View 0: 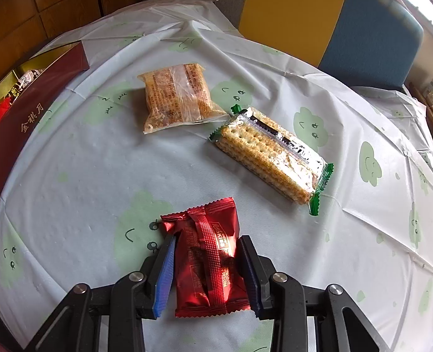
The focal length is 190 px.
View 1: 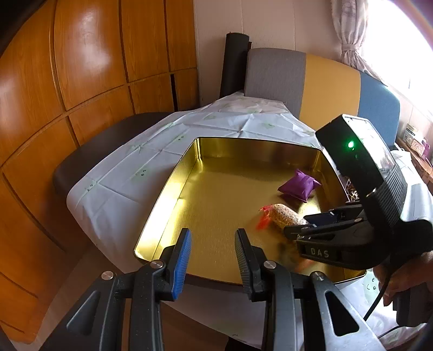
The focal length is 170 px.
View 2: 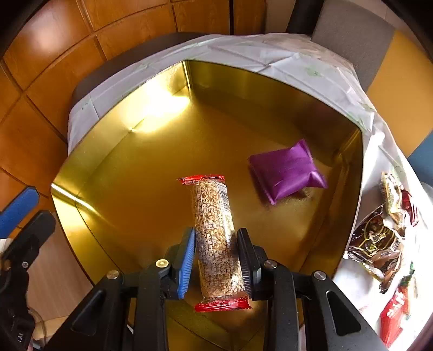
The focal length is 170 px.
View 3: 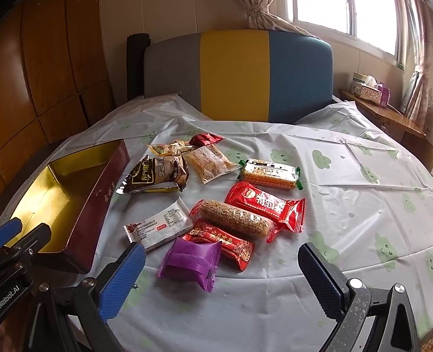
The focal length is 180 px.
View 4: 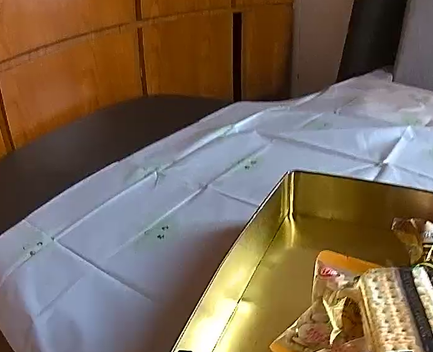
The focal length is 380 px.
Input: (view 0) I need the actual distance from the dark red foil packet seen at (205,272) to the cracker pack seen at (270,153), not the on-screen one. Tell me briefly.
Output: That's roughly 97 mm.
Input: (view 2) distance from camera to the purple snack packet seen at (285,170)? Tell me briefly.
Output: Roughly 130 mm from the viewpoint.
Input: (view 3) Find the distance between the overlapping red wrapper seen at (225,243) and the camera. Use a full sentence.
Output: The camera is 189 mm from the overlapping red wrapper seen at (225,243).
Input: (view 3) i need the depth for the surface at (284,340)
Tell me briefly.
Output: 110 mm.
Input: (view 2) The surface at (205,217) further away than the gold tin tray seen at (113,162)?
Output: No
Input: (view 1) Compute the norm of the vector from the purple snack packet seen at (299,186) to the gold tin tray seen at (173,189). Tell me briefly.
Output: Roughly 202 mm in a straight line.
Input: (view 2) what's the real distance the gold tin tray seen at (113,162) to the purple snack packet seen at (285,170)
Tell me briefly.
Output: roughly 203 mm
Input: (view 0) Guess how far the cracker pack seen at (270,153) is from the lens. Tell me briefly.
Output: Estimated at 144 mm.
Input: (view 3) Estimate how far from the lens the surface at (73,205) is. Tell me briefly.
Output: Looks like 271 mm.
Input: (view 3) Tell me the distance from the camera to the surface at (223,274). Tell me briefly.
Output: It's about 175 mm away.
